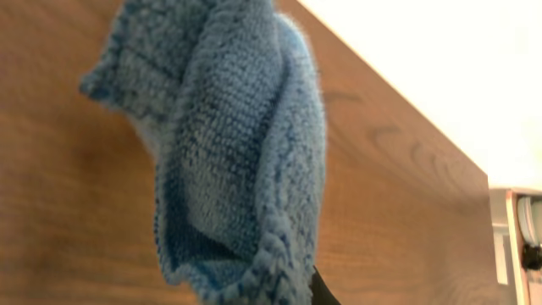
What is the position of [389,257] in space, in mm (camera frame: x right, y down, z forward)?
(157, 140, 369)

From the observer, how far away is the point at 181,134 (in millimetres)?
85

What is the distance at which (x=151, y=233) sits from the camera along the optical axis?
173mm

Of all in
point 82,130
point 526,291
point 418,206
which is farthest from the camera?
point 526,291

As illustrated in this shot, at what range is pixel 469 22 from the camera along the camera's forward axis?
0.346 m

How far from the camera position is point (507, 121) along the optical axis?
556mm

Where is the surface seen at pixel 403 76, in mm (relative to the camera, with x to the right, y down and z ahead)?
(208, -122, 436)

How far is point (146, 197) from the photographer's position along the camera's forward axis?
0.569 feet

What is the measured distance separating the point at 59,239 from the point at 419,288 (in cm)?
46.9

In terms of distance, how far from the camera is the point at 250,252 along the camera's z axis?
86 millimetres

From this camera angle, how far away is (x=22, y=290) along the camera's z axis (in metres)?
0.131

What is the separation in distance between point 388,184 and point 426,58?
0.639 feet

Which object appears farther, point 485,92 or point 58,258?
point 485,92

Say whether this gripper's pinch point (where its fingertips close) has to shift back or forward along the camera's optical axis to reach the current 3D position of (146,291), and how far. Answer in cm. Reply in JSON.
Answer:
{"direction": "forward", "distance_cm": 7.2}

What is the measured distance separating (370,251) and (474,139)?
0.477 metres

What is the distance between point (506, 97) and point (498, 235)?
726 millimetres

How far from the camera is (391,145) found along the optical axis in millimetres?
414

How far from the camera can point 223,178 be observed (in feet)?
0.280

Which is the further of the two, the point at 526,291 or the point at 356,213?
the point at 526,291

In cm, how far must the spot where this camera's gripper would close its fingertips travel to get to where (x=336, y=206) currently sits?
22.2

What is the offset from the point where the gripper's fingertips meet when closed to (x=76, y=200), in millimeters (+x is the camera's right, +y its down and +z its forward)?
(-107, -8, 54)

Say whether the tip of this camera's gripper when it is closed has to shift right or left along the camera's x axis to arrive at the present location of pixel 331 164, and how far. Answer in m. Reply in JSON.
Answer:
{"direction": "right", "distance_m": 0.066}

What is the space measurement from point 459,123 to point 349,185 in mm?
396

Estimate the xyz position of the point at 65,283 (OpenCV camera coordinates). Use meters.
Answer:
(-0.108, 0.068, 0.142)

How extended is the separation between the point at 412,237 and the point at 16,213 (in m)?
0.463

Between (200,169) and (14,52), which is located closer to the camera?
(200,169)

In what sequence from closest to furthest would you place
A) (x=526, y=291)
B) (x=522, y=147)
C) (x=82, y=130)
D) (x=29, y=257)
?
(x=29, y=257)
(x=82, y=130)
(x=522, y=147)
(x=526, y=291)
